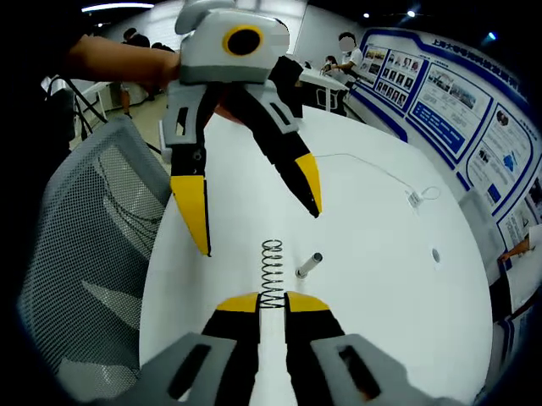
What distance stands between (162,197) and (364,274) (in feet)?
1.22

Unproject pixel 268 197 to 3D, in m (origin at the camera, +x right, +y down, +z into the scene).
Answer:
(-0.009, -0.021, 0.308)

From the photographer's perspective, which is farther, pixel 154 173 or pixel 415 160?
pixel 415 160

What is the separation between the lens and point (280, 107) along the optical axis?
0.443ft

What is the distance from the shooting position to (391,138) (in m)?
0.74

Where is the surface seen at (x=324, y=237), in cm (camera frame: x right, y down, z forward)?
(8.2, 4.5, 28.0)

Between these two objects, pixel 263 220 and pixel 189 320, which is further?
pixel 263 220

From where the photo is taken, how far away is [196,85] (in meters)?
0.10

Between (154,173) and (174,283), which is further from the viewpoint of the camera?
(154,173)

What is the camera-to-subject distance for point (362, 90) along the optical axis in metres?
2.94

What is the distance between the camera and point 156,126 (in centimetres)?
174.2

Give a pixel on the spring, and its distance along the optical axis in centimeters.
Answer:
[271,269], 23.1 centimeters

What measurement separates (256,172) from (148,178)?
0.20 meters

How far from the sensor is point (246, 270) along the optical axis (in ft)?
0.73

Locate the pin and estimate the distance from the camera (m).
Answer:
[310,264], 0.199 m

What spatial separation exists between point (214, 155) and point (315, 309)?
13.93 inches

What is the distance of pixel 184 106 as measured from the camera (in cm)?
9.8

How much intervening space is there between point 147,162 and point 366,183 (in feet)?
1.54

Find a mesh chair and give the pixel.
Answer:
[92, 238]

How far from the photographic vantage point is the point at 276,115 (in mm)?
130
